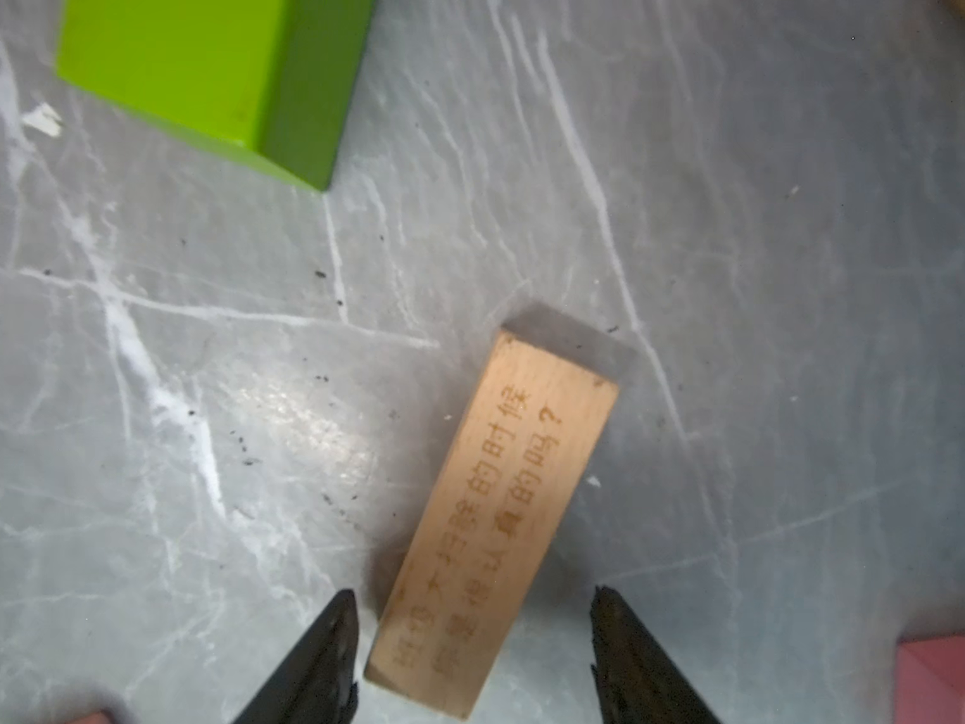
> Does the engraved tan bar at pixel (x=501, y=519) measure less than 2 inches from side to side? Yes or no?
Yes.
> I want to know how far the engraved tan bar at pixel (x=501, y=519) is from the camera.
The camera sees the engraved tan bar at pixel (x=501, y=519) at a depth of 3.3 inches.
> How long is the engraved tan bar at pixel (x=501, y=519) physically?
Physically, the engraved tan bar at pixel (x=501, y=519) is about 3.3 inches in length.
